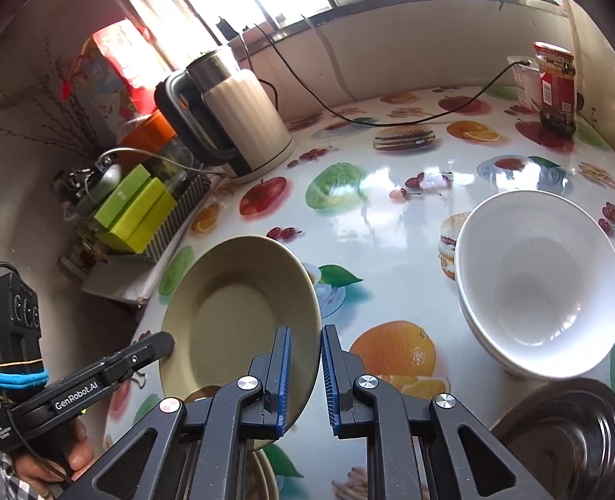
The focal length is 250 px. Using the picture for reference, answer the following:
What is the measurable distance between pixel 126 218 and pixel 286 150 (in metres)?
0.329

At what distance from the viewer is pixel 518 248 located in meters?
0.114

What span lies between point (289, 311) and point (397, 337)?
0.086 meters

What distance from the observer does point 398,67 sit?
0.399 m

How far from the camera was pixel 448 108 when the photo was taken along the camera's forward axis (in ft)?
1.091

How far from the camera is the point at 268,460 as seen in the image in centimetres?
14.1

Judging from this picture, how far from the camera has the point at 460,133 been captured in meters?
0.277

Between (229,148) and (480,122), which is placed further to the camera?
(229,148)

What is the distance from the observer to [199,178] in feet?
1.640

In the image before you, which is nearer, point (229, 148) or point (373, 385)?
point (373, 385)

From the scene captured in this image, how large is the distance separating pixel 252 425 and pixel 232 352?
94mm

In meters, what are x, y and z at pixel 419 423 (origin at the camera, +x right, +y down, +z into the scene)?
(0.035, 0.053, 0.059)

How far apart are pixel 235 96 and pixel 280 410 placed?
40.0 centimetres

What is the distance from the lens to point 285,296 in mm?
142

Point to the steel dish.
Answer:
(571,437)

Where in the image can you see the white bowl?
(538,280)

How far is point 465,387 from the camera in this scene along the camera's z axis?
0.402 ft

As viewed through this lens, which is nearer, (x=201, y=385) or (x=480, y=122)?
(x=201, y=385)

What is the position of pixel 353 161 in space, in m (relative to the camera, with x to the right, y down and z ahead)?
(0.062, -0.122, 0.330)
